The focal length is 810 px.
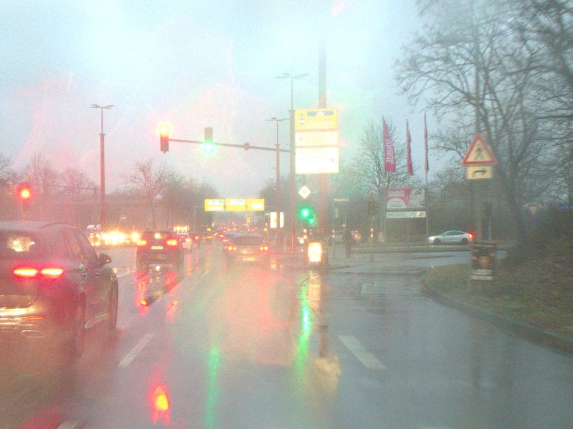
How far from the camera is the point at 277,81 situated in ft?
125

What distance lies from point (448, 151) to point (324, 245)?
16.8 meters

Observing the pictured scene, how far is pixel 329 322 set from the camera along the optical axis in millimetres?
38024

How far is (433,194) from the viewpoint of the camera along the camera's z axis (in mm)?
20034

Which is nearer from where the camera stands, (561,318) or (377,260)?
(561,318)

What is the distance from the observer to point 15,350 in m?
8.36

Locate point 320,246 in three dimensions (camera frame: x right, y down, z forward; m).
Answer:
(1.51, 1.37, 36.29)

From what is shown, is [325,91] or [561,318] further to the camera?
[325,91]

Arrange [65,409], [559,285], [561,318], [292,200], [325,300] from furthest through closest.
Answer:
[292,200] > [325,300] > [559,285] > [561,318] > [65,409]

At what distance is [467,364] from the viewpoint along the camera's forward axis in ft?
64.4

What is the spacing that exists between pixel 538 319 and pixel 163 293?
2171cm

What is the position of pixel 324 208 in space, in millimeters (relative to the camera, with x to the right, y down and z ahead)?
(1758, -282, 38209)

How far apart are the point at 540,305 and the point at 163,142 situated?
24757 mm

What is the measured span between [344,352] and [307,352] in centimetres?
172

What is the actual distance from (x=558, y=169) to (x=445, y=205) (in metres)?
4.55

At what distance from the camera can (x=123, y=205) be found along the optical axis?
71141mm

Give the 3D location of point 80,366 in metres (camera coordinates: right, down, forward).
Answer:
(-2.26, 1.60, 8.83)

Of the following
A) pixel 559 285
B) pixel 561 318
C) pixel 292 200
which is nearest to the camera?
pixel 561 318

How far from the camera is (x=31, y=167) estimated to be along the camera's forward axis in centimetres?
863

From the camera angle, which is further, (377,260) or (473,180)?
(377,260)

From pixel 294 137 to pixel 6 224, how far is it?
98.5ft

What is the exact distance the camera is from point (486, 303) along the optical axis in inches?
656

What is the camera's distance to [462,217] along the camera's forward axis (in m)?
19.9
